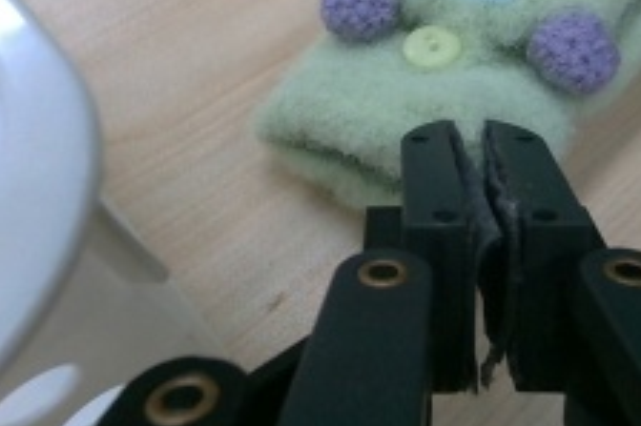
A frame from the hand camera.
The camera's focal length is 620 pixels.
Can the hand, opened 30 millimetres, get around the purple bobble at [570, 47]? Write 1 for yes and 0 for no. -> 1
How much distance lies between the toy at [507, 1] and the purple bobble at [570, 47], point to point, in mm? Number only. -> 15
